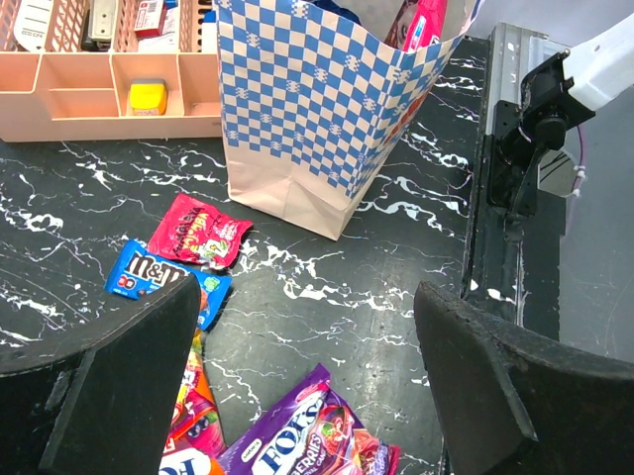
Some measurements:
Prompt: Which is in closer range of the fingertips, the blue chocolate packet located at (x=140, y=272) or the purple packet located at (x=309, y=434)?
Response: purple packet

Prompt: How far is the red packet located at (x=194, y=233) from the end effector fingertips? In inches, please. Digits only.
Response: 13.9

